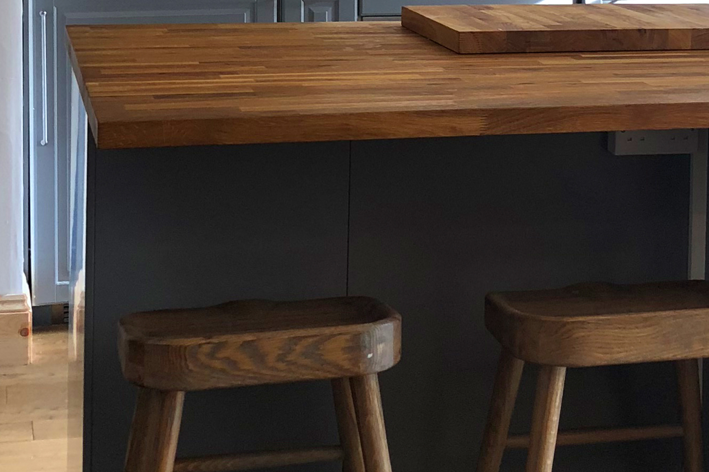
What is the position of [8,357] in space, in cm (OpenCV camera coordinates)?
(-86, 30, 397)

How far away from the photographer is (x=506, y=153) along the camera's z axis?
2372 mm

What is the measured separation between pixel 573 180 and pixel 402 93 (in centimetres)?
43

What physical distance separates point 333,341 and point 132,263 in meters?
0.47

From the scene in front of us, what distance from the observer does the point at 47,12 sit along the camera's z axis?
13.4 ft

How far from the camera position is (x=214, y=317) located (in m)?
2.12

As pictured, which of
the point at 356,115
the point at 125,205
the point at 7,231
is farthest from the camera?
the point at 7,231

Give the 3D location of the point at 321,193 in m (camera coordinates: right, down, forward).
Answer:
(-0.05, -0.06, 2.35)

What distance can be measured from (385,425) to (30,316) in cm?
180

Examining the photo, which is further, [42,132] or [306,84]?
[42,132]

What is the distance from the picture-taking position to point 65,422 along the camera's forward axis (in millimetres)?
3568

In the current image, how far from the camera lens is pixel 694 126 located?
198cm

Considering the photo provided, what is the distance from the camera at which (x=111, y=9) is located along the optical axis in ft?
13.5

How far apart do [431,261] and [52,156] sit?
2.00 metres

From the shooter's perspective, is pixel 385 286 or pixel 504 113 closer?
pixel 504 113

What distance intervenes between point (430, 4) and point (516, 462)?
81.2 inches

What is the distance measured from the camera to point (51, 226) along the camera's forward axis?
419 centimetres

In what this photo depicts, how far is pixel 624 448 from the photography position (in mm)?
2508

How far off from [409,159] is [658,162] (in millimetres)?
396

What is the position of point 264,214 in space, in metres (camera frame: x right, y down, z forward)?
(-0.13, -0.03, 2.34)

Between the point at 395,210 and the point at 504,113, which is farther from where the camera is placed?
the point at 395,210

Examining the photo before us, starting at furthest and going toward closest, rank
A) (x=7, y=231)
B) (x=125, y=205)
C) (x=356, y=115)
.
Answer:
(x=7, y=231) > (x=125, y=205) > (x=356, y=115)

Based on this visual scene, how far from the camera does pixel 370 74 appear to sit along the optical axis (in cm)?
230
